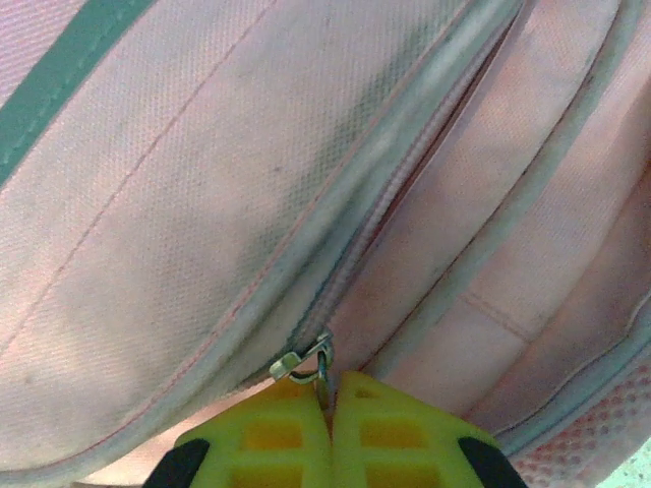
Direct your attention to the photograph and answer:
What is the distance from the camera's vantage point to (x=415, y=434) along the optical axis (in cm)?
6.8

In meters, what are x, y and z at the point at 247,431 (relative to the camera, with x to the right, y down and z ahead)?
(-0.014, 0.032, 0.068)

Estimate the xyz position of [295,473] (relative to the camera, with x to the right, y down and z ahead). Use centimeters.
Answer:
(-0.5, 3.3, 5.7)

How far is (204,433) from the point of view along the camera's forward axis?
65 millimetres

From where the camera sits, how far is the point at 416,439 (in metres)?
0.07

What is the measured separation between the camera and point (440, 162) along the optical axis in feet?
0.31

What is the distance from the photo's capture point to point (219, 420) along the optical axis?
6.9 cm

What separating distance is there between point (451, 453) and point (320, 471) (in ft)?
0.06

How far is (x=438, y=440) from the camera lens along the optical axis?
6.2cm

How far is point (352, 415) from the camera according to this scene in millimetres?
70

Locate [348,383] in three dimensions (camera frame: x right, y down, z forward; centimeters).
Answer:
(0.4, 2.8, 8.3)

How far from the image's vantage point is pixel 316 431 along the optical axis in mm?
65

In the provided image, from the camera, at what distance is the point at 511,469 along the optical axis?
2.16 inches
